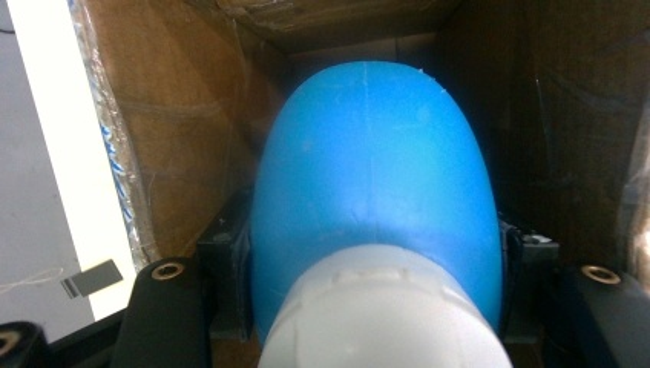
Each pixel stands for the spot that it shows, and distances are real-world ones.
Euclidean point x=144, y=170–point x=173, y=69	3.0 cm
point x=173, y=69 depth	8.5 cm
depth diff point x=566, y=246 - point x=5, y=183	-30.3 cm
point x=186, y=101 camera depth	8.9 cm
